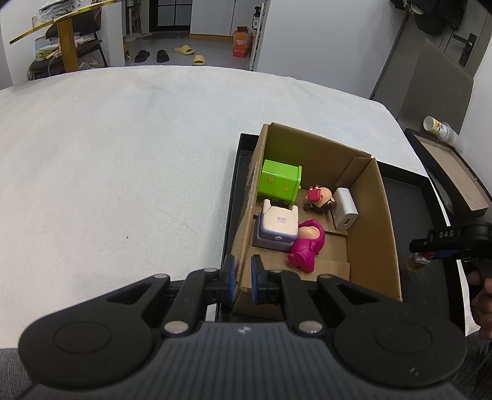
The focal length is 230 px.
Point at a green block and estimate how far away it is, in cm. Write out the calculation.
Position in the image: (279, 179)
Opposite edges: (276, 201), (283, 163)
Size in the image = sqrt((283 - 276)^2 + (201 - 163)^2) = 39 px
True size: about 4.7 cm
Distance = focal length * true size / size in the image = 230 * 4.7 / 39 = 27.7 cm
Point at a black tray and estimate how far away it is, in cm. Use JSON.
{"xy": [412, 192], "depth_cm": 37.8}
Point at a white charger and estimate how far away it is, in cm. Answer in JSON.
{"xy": [346, 213], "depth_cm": 26.5}
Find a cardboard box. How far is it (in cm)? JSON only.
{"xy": [243, 36], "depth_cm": 163.7}
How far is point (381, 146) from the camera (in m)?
0.462
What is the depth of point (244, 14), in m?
1.807
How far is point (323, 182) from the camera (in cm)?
30.9
